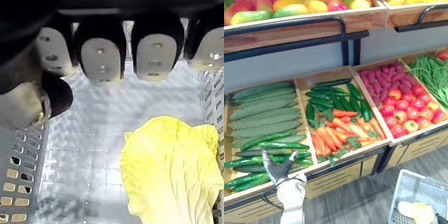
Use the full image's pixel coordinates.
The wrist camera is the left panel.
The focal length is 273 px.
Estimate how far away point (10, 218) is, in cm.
27.9
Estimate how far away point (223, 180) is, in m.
0.24
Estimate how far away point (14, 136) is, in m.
0.28
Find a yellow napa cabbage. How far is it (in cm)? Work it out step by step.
Pixel: (176, 197)
Opposite edges: (128, 205), (213, 205)
Size in the image = 213 - 128 = 85 px
Physical size: about 7.7 cm
Depth = focal length * physical size / size in the image = 273 * 7.7 / 85 = 24.7 cm
